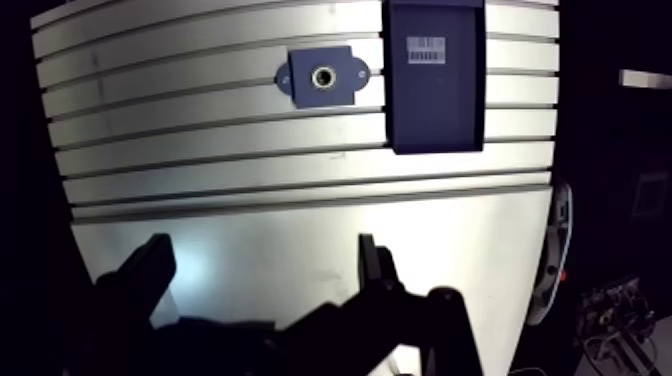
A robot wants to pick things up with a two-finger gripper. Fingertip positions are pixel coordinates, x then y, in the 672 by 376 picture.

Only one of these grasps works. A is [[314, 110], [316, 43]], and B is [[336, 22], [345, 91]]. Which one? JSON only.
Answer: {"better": "A", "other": "finger_hits_object"}

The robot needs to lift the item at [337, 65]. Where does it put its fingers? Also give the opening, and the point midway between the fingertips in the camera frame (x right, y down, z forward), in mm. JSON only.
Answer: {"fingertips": [[311, 42], [317, 111]], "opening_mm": 90, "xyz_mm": [-22, -153, 470]}

